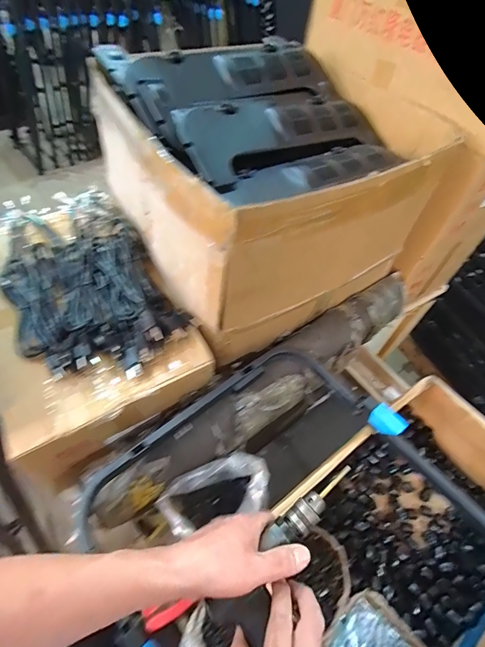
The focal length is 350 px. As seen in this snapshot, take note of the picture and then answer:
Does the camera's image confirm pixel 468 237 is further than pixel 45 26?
No

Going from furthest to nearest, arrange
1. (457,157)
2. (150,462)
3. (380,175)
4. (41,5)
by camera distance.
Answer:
(41,5)
(457,157)
(150,462)
(380,175)

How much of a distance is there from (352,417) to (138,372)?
505 millimetres

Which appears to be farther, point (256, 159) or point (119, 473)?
point (256, 159)

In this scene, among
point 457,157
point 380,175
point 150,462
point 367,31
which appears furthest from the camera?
point 367,31

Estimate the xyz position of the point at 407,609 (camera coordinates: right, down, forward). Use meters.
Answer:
(0.292, 0.506, 0.618)

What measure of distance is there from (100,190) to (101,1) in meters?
1.727

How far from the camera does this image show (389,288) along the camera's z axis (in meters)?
0.882

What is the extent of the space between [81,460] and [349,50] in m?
1.025

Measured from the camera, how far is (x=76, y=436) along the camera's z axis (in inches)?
21.72

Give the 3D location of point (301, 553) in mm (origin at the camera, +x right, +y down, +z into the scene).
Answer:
(64, 253, 383)

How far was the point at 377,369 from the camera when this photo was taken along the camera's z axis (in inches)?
38.77

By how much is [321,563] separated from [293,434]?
32.5cm

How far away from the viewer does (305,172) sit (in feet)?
2.128

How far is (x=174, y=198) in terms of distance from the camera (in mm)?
563

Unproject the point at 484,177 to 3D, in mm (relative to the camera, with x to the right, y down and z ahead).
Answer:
(477, -288, 688)

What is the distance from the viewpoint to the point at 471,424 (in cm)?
69.9

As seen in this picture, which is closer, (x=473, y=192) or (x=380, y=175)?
(x=380, y=175)

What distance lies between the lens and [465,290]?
154.8 cm

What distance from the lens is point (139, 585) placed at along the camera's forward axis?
0.338 metres

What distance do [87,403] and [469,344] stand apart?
5.468ft

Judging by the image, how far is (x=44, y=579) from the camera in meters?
0.329

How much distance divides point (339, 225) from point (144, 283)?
1.202 feet
